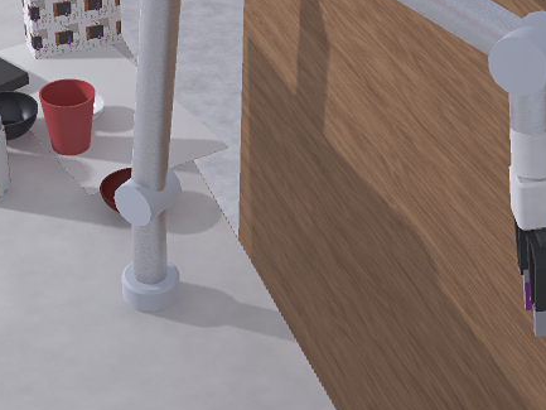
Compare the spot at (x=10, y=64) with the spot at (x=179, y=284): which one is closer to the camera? The spot at (x=179, y=284).
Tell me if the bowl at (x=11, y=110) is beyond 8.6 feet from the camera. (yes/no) No.
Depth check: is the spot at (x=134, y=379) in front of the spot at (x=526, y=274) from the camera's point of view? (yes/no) No.
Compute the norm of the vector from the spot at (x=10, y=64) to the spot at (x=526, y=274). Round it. 3 feet.
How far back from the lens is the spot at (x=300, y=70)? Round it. 7 feet.
